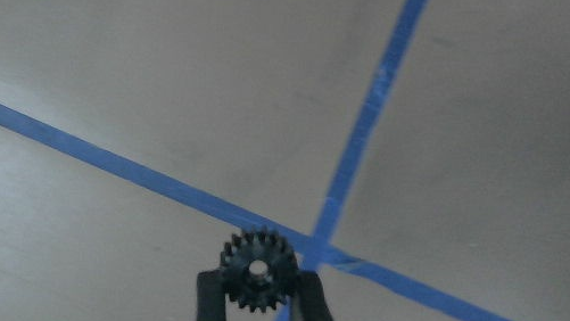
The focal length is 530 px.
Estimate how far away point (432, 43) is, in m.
0.262
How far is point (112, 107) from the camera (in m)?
0.266
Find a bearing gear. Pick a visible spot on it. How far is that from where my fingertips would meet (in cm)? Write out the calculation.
Where the fingertips would meet: pixel (256, 305), depth ≈ 16.0 cm
Bearing gear: pixel (258, 268), depth ≈ 15.1 cm
Ahead = object depth - fingertip depth = 15.1 - 16.0 = -0.9 cm
Right of the fingertips ≈ 0.0 cm
Down from the fingertips ≈ -1.4 cm
Total distance = √(ahead² + right² + down²) = √((-0.9)² + 0.0² + (-1.4)²) = 1.7 cm
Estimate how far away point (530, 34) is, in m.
0.260
